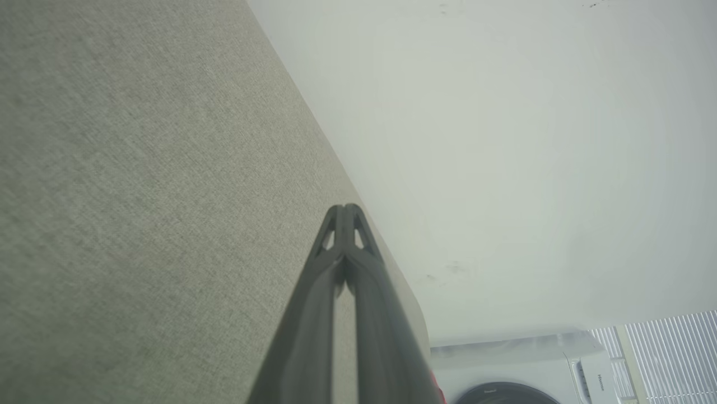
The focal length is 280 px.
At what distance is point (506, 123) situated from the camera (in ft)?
2.039

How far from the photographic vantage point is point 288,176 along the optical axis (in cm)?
29.6

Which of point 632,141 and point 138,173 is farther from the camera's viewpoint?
point 632,141

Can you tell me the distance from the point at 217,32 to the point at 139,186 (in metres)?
0.188

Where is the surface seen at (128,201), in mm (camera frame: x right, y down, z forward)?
(-125, 5, 147)

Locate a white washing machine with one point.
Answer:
(526, 365)

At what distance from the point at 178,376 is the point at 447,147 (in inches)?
25.18

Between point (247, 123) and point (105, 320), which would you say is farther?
point (247, 123)

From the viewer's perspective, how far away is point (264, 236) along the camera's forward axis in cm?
23.3

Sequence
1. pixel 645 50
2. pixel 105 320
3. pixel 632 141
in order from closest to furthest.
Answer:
pixel 105 320 < pixel 645 50 < pixel 632 141

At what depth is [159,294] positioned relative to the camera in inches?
5.85

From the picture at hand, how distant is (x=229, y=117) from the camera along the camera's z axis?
24.1cm

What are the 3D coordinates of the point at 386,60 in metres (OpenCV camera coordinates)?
(0.059, -0.268, 0.563)

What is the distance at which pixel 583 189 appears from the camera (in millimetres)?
702

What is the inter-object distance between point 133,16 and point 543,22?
630 mm

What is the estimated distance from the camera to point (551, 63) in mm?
543

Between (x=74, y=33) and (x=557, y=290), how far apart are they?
1.250 m

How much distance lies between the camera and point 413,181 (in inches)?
28.66
